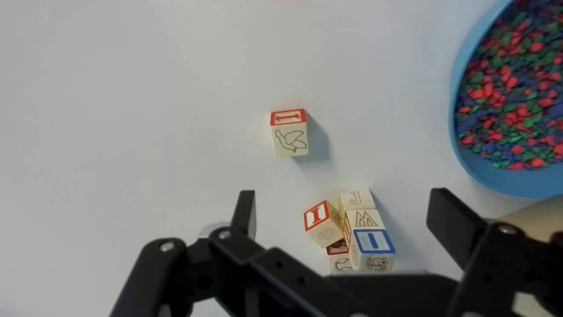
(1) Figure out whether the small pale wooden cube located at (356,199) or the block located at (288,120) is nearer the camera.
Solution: The block
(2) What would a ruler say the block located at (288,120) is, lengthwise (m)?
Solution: 0.040 m
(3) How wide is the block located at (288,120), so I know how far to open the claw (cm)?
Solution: 2.9 cm
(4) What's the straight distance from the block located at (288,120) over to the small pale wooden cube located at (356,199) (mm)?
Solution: 110 mm
